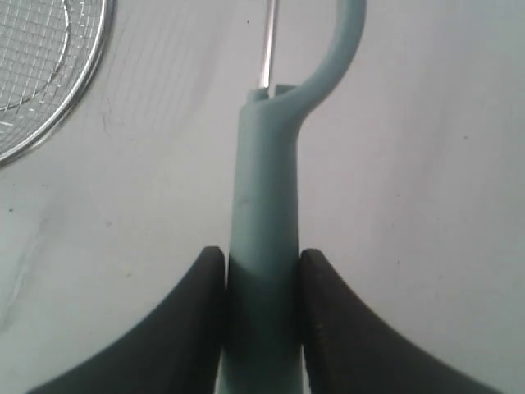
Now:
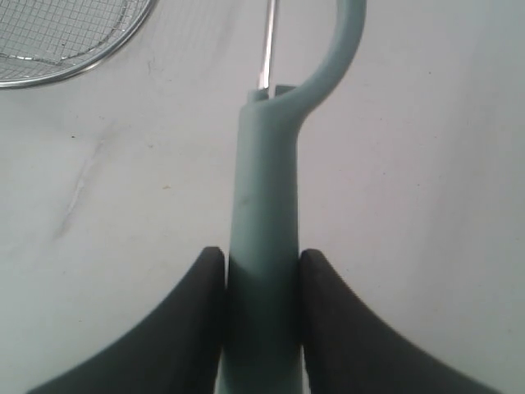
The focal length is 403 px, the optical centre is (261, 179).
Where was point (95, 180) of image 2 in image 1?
[41, 266]
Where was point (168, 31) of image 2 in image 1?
[128, 72]
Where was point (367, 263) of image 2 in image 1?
hidden
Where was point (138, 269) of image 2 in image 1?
hidden
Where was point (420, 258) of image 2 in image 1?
hidden
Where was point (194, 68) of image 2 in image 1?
[162, 123]
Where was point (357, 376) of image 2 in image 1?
on the gripper
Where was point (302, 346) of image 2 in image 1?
on the gripper
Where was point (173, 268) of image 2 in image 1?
hidden
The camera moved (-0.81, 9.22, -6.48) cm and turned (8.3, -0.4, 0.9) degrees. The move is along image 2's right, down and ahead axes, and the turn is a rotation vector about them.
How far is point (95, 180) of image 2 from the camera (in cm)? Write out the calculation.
Match in image 1: (41, 266)
Lens distortion: small
With the camera's turn undone = (41, 266) rotated by (-8.3, 0.4, -0.9) degrees = (37, 333)
Parallax in y = 333 - 180 = 153 px
Pixels from centre = 333 - 179 = 154 px
Depth = (focal length · move down - pixels from centre · move ahead) / parallax = (403 · 9.22 - 154 · (-6.48)) / 153 = (3715.66 - (-997.92)) / 153 = 4713.58 / 153 = 30.8 cm
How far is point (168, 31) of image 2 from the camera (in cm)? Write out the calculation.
Match in image 1: (128, 72)
Lens distortion: small
With the camera's turn undone = (128, 72) rotated by (-8.3, 0.4, -0.9) degrees = (133, 135)
Parallax in y = 135 - 31 = 104 px
Pixels from centre = 135 - 179 = -44 px
Depth = (focal length · move down - pixels from centre · move ahead) / parallax = (403 · 9.22 - (-44) · (-6.48)) / 104 = (3715.66 - 285.12) / 104 = 3430.54 / 104 = 33.0 cm
